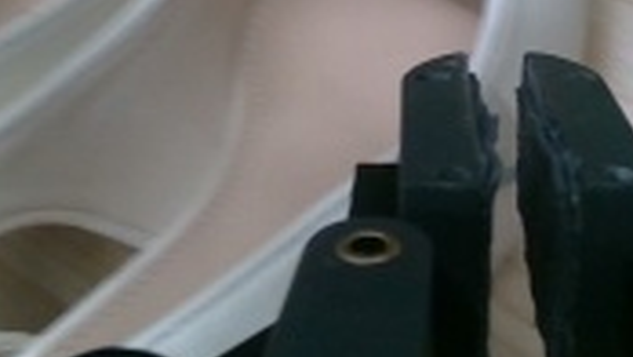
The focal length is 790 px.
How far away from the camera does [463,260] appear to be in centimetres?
7.8

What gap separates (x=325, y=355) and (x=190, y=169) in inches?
4.77

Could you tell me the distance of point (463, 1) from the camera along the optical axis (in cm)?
16.6

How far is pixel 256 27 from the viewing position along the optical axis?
188 mm

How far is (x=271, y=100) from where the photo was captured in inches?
7.15

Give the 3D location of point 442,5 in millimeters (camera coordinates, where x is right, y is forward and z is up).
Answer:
(27, 168, 38)

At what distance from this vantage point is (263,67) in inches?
7.27

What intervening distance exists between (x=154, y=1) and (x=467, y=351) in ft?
0.29

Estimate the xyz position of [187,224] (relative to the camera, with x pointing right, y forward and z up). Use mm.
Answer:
(-27, 182, -9)

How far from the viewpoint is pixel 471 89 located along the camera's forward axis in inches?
3.71

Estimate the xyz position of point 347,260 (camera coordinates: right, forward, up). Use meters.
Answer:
(0.003, 0.071, -0.007)

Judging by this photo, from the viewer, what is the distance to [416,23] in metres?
0.17

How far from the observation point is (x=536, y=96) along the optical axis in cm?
9.1

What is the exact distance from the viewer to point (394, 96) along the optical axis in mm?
168

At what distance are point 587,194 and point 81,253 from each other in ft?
0.48
